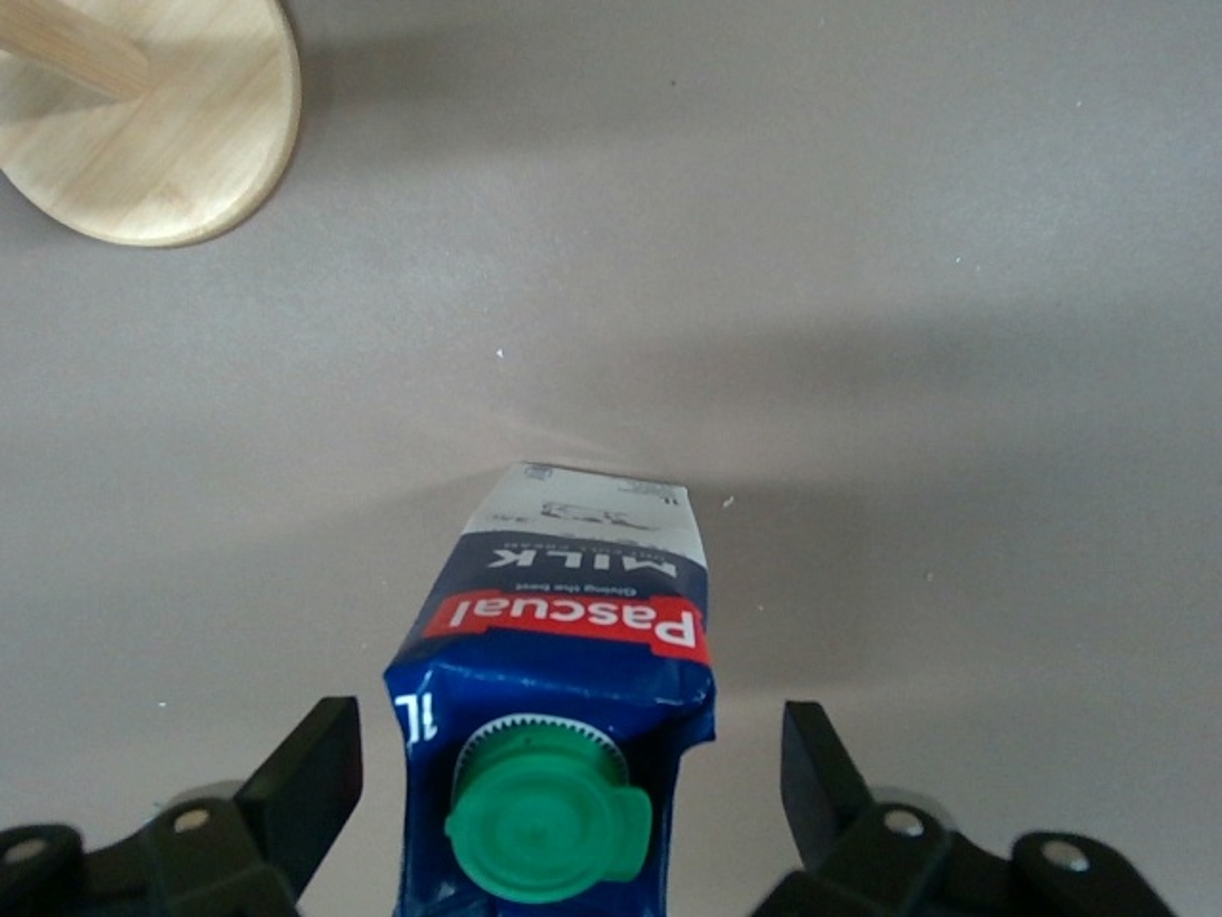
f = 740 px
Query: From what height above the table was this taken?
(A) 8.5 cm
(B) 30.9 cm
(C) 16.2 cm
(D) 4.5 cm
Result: (B) 30.9 cm
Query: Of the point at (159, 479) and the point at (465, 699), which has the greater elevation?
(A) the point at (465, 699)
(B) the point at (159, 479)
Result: (A) the point at (465, 699)
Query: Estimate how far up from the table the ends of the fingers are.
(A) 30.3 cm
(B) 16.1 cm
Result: (B) 16.1 cm
